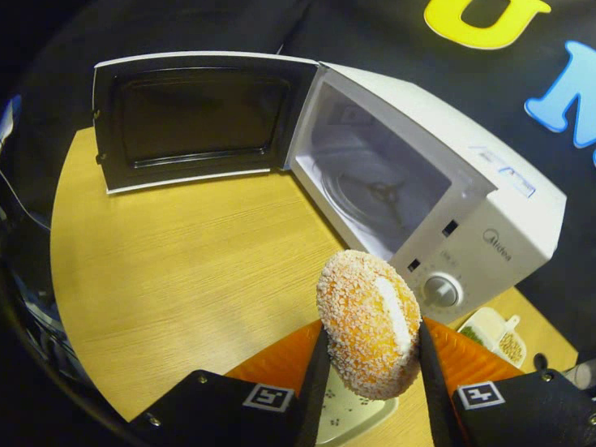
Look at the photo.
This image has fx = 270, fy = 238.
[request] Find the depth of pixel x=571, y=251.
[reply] 32.4 cm
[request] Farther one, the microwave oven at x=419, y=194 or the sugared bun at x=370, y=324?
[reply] The microwave oven
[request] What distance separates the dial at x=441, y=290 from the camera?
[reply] 20.2 cm
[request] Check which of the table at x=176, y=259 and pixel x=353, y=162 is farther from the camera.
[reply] Pixel x=353, y=162
